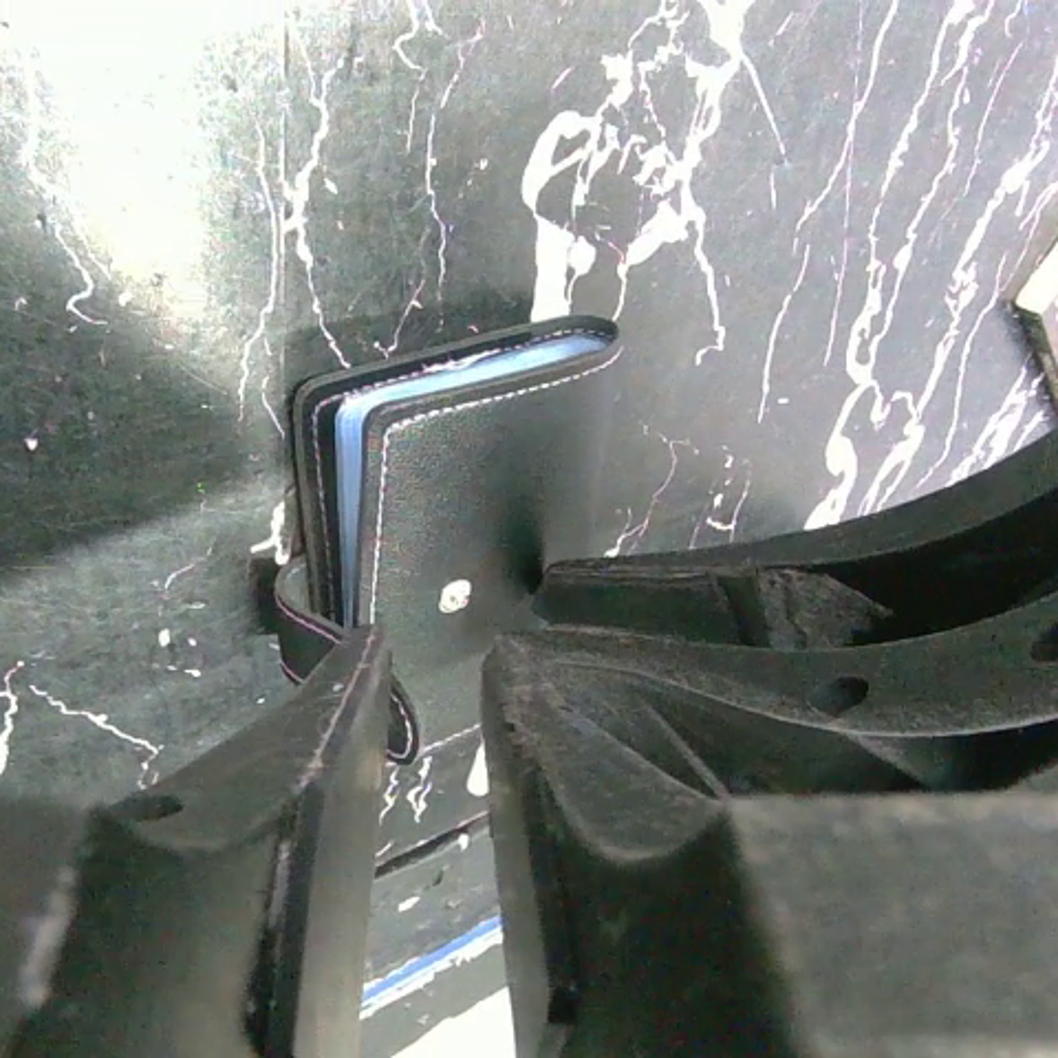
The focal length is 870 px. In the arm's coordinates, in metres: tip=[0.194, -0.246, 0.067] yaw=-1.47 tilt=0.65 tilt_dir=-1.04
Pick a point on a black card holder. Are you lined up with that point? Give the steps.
Black card holder: at (474, 472)
Spot straight below the gripper: (330, 542)
Error right in the picture ≈ 0.030 m
Error up in the picture ≈ 0.010 m
Picture right, in the arm's axes = (cos(yaw), sin(yaw)) = (cos(-1.47), sin(-1.47)) = (0.101, -0.995)
Picture up, in the arm's axes = (-sin(yaw), cos(yaw)) = (0.995, 0.101)
Move = error right · picture right + error up · picture up = 0.030 · (0.101, -0.995) + 0.010 · (0.995, 0.101) = (0.013, -0.029) m
Target = tip + move = (0.194, -0.246) + (0.013, -0.029) = (0.207, -0.275) m
Length of the move = √(0.013² + (-0.029)²) = 0.032 m
Lined up (within 0.02 m)? 0.032 ≥ 0.02, so no
